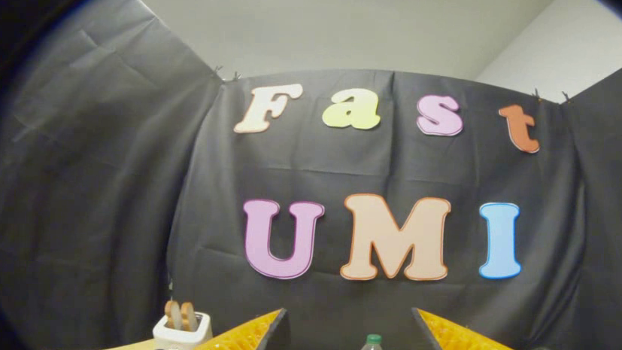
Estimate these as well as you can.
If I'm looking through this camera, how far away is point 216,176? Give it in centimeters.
Approx. 96.9 centimeters
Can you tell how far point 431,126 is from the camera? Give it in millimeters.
Approx. 868 millimeters
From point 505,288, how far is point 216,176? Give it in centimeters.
Approx. 116.9 centimeters
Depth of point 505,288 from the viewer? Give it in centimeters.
Approx. 52.4 centimeters
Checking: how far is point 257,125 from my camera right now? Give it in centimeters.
Approx. 107.5 centimeters
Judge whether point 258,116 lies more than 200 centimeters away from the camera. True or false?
False
